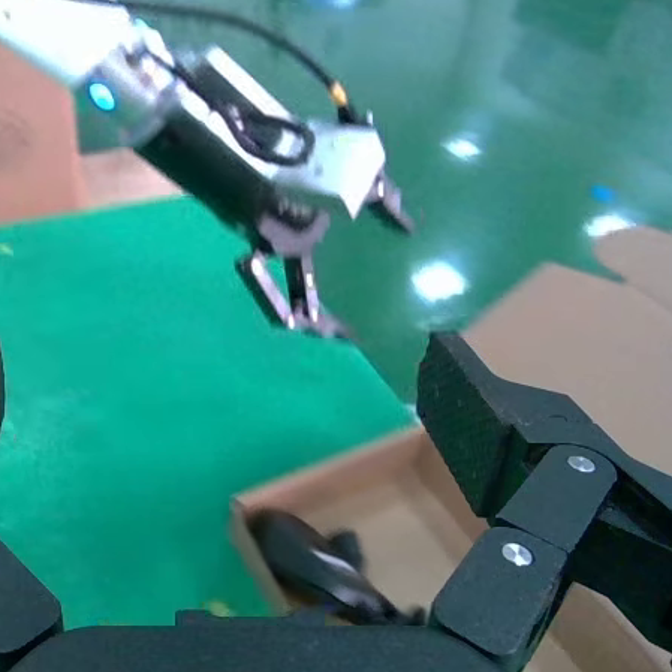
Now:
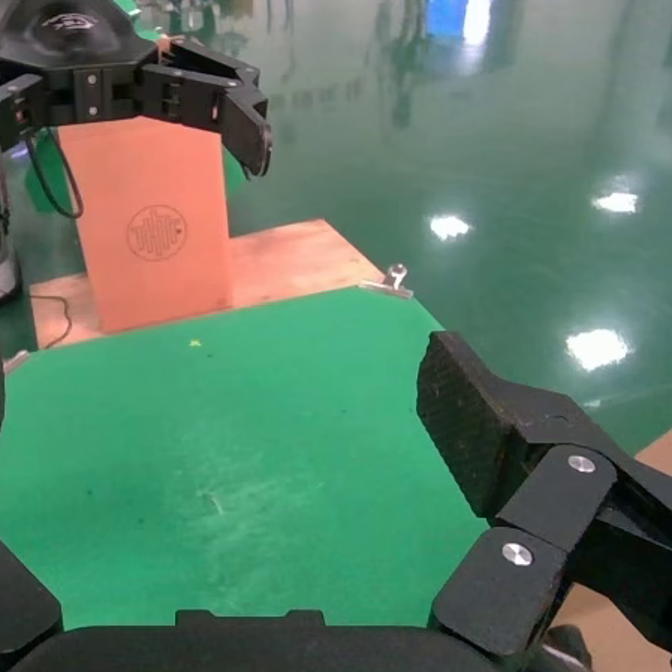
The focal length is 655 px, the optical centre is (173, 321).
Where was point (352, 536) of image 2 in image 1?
[146, 450]
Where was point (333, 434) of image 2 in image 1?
[140, 345]
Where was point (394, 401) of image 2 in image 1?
[209, 312]
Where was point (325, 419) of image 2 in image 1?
[134, 329]
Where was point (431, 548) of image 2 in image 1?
[227, 461]
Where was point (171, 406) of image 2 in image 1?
out of view
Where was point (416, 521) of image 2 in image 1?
[215, 433]
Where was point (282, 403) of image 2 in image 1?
[90, 312]
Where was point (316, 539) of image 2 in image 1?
[107, 454]
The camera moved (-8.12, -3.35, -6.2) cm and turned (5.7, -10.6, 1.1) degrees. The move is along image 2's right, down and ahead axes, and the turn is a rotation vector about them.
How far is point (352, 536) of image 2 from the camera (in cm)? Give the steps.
Match in image 1: (146, 450)
Lens distortion: small
Corrected for the turn = (146, 450) rotated by (-5.7, 10.6, -1.1) degrees = (272, 520)
Disparity in x = 272 - 352 = -80 px
Pixels from centre = 272 - 173 = 99 px
Depth = (focal length × move right - pixels from centre × move ahead) / disparity = (655 × (-8.12) - 99 × (-6.2)) / (-80) = (-5318.6 - (-613.8)) / (-80) = -4704.8 / (-80) = 58.8 cm
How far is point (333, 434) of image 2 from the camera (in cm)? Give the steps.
Match in image 1: (140, 345)
Lens distortion: small
Corrected for the turn = (140, 345) rotated by (-5.7, 10.6, -1.1) degrees = (263, 411)
Disparity in x = 263 - 333 = -70 px
Pixels from centre = 263 - 173 = 90 px
Depth = (focal length × move right - pixels from centre × move ahead) / disparity = (655 × (-8.12) - 90 × (-6.2)) / (-70) = (-5318.6 - (-558)) / (-70) = -4760.6 / (-70) = 68.0 cm
